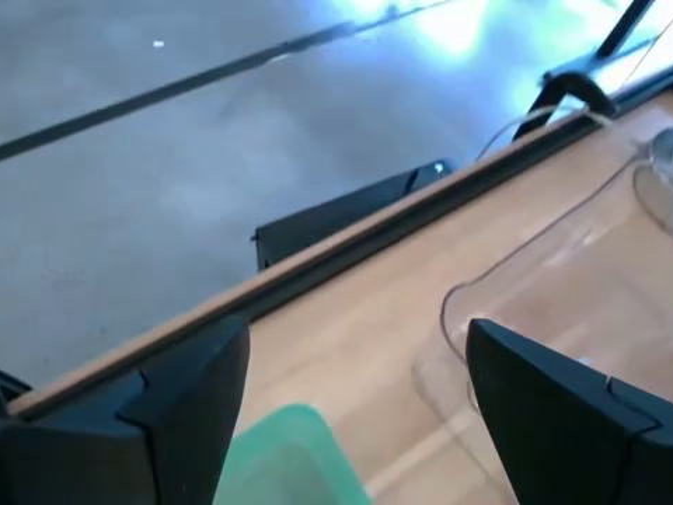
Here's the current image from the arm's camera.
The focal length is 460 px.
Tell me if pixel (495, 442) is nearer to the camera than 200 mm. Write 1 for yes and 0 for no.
1
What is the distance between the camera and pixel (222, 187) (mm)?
About 1475 mm
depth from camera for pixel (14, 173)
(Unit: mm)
About 1402 mm
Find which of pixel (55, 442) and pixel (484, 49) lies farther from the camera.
Pixel (484, 49)
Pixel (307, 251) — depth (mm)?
About 397 mm
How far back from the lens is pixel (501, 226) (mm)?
About 451 mm
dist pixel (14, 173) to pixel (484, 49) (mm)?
About 1936 mm
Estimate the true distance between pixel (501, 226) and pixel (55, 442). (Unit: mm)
About 453 mm
